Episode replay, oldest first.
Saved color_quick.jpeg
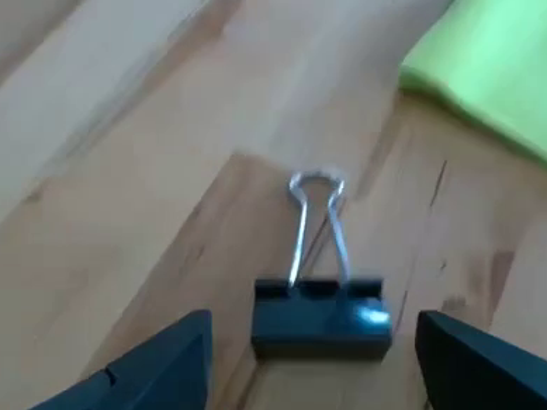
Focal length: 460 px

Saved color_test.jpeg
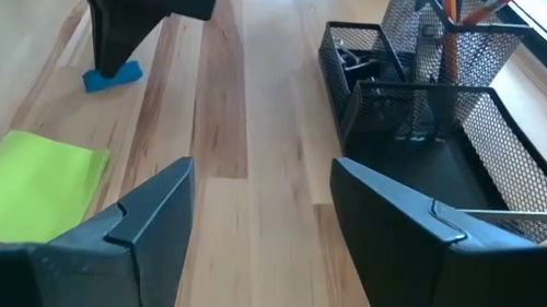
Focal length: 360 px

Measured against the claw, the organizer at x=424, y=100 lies right.
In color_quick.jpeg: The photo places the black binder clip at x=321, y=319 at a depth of 11.1cm.
